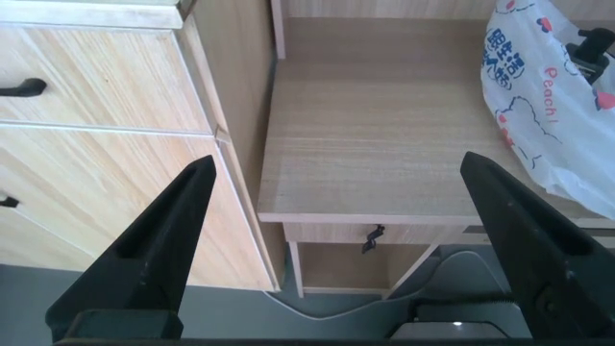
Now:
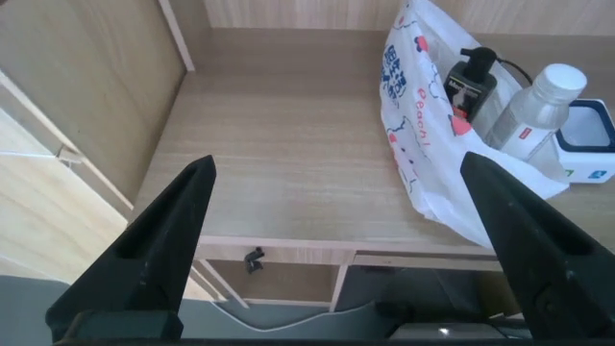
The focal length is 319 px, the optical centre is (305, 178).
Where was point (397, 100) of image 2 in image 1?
[509, 81]
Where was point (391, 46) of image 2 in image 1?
[497, 30]
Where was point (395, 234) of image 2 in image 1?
hidden
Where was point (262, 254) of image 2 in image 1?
[382, 232]
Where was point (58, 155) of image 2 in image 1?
[215, 134]
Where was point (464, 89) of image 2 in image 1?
hidden
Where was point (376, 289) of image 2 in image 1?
[426, 277]
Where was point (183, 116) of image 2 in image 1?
[285, 102]
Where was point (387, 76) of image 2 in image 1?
[494, 59]
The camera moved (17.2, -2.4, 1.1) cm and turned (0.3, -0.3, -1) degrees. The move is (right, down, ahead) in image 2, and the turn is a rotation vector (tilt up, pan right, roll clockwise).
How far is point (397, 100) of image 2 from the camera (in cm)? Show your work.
In image 1: (509, 81)
Lens distortion: small
Without the rotation = (509, 81) rotated by (-0.3, 0.3, 1) degrees = (513, 86)
Shift in x = 513 − 397 = 116 px
Pixels from centre = 513 − 305 = 208 px
Depth = (focal length × move right − pixels from centre × move ahead) ÷ shift = (319 × 17.2 − 208 × 1.1) ÷ 116 = (5486.8 − 228.8) ÷ 116 = 5258 ÷ 116 = 45.3 cm
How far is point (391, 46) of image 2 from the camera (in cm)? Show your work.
In image 1: (497, 30)
Lens distortion: small
Without the rotation = (497, 30) rotated by (-0.3, 0.3, 1) degrees = (501, 35)
Shift in x = 501 − 391 = 110 px
Pixels from centre = 501 − 305 = 196 px
Depth = (focal length × move right − pixels from centre × move ahead) ÷ shift = (319 × 17.2 − 196 × 1.1) ÷ 110 = (5486.8 − 215.6) ÷ 110 = 5271.2 ÷ 110 = 47.9 cm
